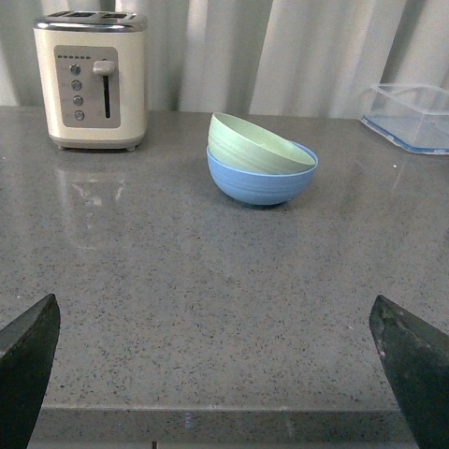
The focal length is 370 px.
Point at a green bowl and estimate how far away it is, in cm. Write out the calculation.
Location: (246, 147)
Edge pixels: (209, 133), (310, 167)
Apparent size = √((310 - 209)² + (167 - 133)²) = 107 px
True size ≈ 12.0 cm
Depth = focal length · true size / apparent size = 370 · 12.0 / 107 = 41.5 cm
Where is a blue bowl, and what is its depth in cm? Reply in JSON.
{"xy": [258, 189], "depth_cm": 41.6}
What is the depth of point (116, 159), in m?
0.569
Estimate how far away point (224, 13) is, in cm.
69.5
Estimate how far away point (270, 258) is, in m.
0.366
